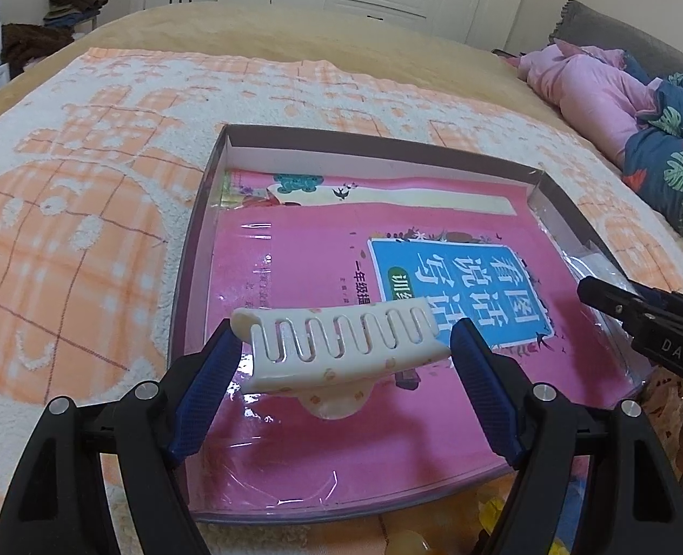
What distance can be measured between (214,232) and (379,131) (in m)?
0.221

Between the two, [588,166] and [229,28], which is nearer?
[588,166]

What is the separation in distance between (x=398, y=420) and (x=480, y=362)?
7.1cm

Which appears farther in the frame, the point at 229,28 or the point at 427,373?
the point at 229,28

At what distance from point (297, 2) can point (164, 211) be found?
249.4 centimetres

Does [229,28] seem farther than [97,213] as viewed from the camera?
Yes

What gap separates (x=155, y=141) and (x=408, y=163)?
216 mm

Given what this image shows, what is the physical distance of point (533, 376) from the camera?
0.171m

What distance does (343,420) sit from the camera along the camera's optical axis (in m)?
0.140

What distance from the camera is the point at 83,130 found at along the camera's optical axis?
225 mm

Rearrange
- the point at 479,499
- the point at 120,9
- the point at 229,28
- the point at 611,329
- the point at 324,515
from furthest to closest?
the point at 120,9 > the point at 229,28 > the point at 611,329 > the point at 479,499 > the point at 324,515

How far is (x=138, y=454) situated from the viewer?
5.2 cm

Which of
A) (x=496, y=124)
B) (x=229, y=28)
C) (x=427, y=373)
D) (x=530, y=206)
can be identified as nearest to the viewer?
(x=427, y=373)

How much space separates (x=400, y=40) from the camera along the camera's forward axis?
33.77 inches

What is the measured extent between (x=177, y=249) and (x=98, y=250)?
2.01 inches

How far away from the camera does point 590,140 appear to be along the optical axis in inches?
24.86

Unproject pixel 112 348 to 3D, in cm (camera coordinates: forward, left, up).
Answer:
(13.2, 11.0, -3.7)

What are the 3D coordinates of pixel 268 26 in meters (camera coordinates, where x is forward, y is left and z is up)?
(0.658, 0.191, 0.633)

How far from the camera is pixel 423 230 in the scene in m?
0.231

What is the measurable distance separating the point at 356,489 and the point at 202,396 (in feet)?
0.264

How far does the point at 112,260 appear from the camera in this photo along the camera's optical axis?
15.8cm

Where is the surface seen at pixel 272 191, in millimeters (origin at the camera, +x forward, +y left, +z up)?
(225, 49, 60)

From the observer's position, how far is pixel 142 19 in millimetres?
634
